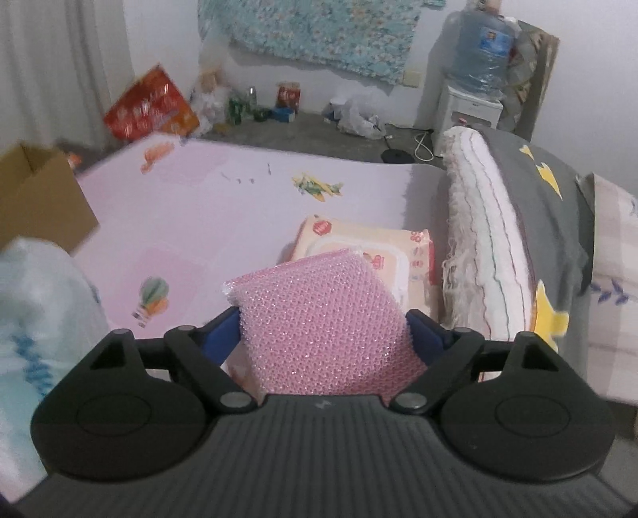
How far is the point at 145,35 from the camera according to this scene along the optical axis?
1.036 m

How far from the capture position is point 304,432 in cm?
4.9

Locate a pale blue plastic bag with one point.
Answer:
(36, 319)

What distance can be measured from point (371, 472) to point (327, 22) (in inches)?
61.73

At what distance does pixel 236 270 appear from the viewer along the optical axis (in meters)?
0.310

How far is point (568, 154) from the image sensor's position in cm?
136.6

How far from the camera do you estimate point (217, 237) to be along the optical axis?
345 mm

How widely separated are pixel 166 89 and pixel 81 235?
1.381 metres

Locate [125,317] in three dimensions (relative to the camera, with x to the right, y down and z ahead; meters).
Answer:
(-0.205, 0.060, 0.254)

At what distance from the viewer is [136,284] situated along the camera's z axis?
0.285 metres

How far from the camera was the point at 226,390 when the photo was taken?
0.204ft

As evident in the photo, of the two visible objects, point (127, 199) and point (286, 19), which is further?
point (286, 19)

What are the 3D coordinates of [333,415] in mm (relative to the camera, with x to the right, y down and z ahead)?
(2, 31, 54)

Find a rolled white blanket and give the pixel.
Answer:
(478,239)

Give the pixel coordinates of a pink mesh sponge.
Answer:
(319, 319)

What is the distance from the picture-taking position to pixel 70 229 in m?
0.285

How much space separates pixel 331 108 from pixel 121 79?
1241 millimetres

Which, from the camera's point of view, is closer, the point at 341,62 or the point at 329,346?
the point at 329,346

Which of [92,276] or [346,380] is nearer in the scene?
[346,380]

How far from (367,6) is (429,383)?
5.110ft
